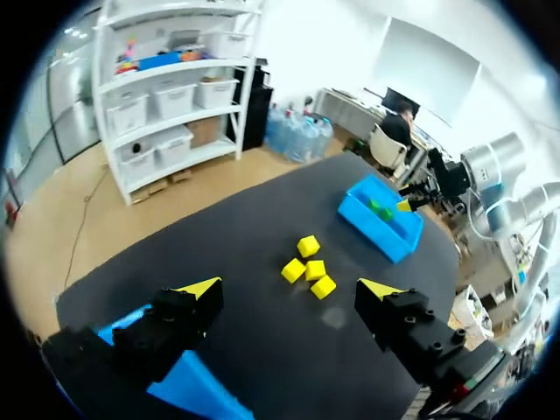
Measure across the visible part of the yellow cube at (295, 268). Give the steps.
True span ≈ 4.0 cm
Edges: (286, 278), (301, 262)
Span in pixels = √((301 − 286)² + (278 − 262)²) = 22 px
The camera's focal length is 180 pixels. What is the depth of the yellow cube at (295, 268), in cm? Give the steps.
Distance = focal length × true span / span in pixels = 180 × 4.0 / 22 = 32.7 cm
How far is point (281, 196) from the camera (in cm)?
47.4
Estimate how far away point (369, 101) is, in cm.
218.9
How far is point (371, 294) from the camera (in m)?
0.084
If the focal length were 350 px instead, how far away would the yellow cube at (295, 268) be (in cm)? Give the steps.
Distance = focal length × true span / span in pixels = 350 × 4.0 / 22 = 63.6 cm
